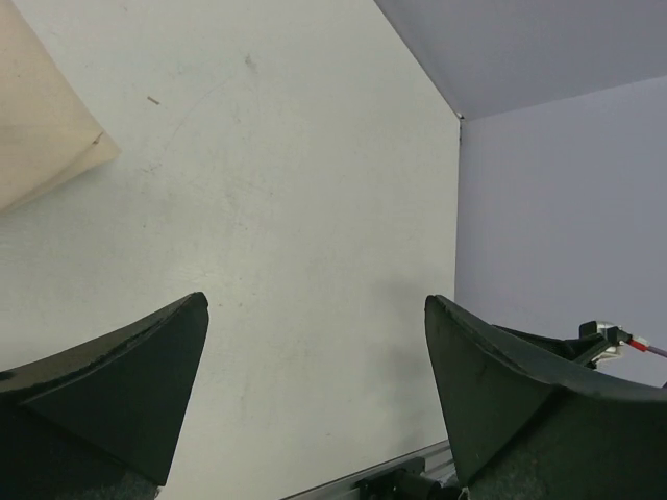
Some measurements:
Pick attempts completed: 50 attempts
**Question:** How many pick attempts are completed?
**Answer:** 50 attempts

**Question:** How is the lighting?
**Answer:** Soft and slightly dim

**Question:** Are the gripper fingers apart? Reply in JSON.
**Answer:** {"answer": "yes"}

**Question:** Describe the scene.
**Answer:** Two dark gripper fingers reach in from the bottom corners over a pale, lightly marked surface. A tan, paper-like item sits at the upper left, and plain greyish-lavender panels rise on the right. Some dark hardware with a bit of red is visible at the lower right.

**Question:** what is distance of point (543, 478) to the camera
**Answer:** 68 mm.

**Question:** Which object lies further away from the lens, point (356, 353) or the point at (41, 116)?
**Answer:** Point (356, 353).

